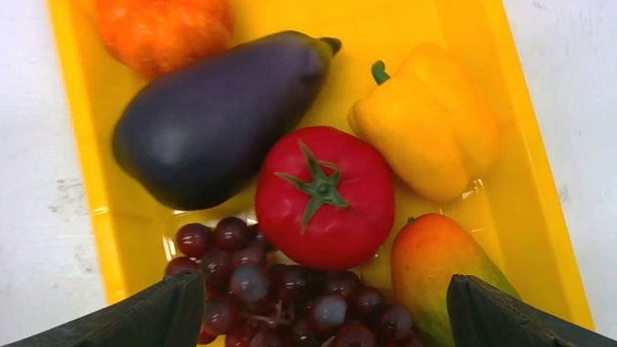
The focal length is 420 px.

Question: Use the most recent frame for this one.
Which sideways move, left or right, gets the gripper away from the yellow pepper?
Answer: Left

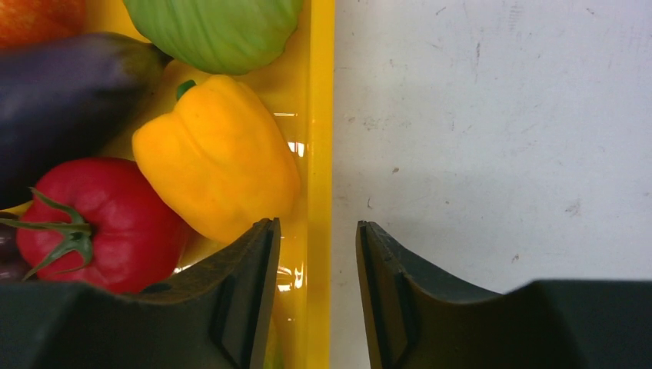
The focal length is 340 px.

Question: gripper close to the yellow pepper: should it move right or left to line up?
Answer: Left

